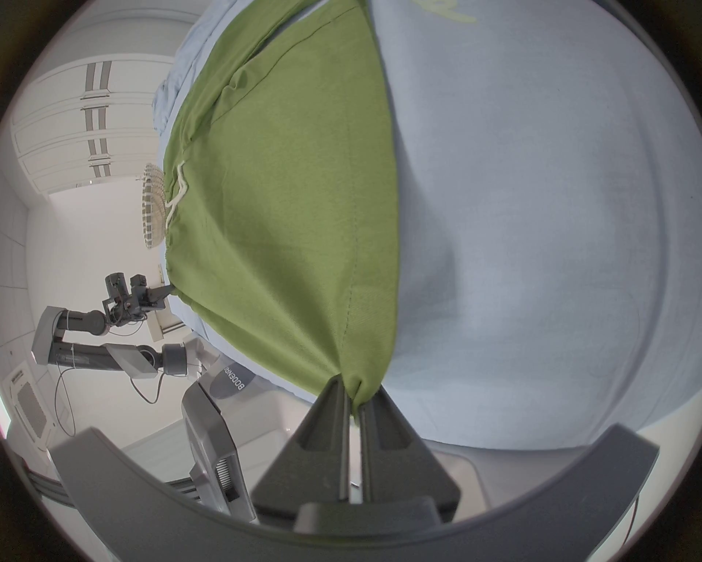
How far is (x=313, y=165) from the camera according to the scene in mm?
87

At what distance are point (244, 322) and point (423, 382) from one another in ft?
0.487

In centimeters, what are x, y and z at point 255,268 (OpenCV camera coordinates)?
(-6.6, -0.9, 12.3)

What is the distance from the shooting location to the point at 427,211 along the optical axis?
0.223 ft

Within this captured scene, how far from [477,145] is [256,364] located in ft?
0.848

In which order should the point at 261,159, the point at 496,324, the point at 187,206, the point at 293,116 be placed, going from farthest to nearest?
the point at 187,206
the point at 261,159
the point at 293,116
the point at 496,324

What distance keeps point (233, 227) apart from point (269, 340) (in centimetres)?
9.4

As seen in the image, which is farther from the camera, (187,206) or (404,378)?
(187,206)

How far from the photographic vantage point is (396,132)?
0.064 m

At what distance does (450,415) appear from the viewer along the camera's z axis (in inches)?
3.08

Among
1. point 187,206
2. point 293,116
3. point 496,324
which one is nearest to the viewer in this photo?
point 496,324

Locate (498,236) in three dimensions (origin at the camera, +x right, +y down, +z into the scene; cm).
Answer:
(5.2, -1.6, 5.6)

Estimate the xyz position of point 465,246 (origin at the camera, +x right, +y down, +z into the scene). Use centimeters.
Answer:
(4.3, -1.3, 6.3)

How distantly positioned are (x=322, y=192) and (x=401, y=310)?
0.222 ft

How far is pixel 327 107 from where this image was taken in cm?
7.4

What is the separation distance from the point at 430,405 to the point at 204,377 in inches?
12.38

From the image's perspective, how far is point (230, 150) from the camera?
126 mm

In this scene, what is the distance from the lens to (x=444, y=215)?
6.5 cm

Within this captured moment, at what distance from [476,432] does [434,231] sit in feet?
0.342

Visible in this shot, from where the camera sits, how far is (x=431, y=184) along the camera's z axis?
0.065 metres

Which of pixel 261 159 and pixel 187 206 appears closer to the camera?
pixel 261 159

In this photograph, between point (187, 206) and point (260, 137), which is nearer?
point (260, 137)

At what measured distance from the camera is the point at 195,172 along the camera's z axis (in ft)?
0.516
